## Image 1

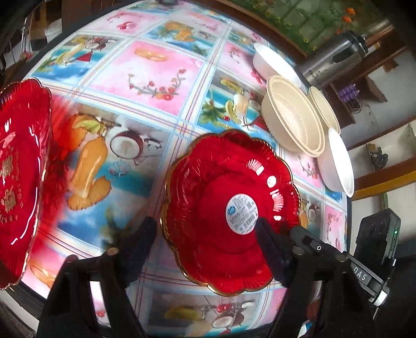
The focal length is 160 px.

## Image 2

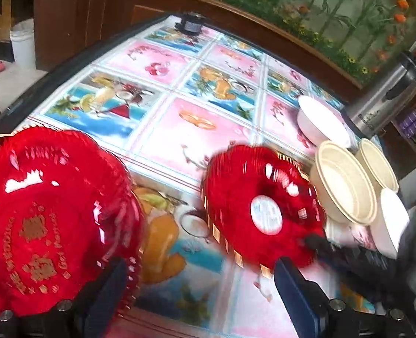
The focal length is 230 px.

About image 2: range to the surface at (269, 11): 1035 millimeters
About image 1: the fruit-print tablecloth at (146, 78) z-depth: 162 millimeters
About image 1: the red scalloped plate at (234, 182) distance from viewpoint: 168 millimeters
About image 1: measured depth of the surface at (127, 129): 140 millimeters
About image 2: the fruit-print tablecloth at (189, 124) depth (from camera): 302 millimeters
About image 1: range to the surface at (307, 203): 225 millimeters
